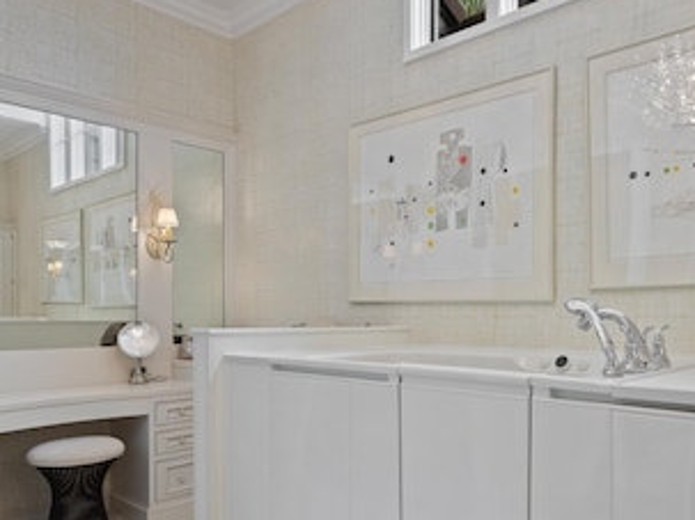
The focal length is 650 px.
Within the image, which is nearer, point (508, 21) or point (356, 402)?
point (356, 402)

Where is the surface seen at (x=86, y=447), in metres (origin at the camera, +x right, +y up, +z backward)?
(-1.18, -0.89, -3.12)

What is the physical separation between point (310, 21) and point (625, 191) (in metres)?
2.25

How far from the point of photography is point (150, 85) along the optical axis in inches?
161

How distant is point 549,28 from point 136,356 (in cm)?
270

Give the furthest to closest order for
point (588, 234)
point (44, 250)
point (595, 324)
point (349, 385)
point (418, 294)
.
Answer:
1. point (44, 250)
2. point (418, 294)
3. point (588, 234)
4. point (349, 385)
5. point (595, 324)

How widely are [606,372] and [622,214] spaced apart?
93 centimetres

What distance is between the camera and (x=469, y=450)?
60.5 inches

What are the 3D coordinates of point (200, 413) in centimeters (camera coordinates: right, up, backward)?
(-52, -57, -241)

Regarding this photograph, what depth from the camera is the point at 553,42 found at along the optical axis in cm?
258

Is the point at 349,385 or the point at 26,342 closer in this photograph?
the point at 349,385

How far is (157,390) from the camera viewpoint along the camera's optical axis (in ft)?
11.5

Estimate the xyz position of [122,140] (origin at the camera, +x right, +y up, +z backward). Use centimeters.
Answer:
(-123, 65, -399)

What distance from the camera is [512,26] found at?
2752 millimetres

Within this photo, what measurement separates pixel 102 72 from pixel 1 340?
153 cm

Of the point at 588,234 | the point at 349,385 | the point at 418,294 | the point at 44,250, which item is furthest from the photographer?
the point at 44,250

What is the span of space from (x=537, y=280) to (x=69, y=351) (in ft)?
8.35

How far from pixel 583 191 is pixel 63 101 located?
2793 mm

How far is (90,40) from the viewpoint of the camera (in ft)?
12.7

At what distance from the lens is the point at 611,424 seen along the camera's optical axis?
124 centimetres

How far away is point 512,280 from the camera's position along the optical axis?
2623 millimetres

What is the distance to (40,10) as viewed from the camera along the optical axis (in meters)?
3.74

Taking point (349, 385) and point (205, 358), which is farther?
point (205, 358)
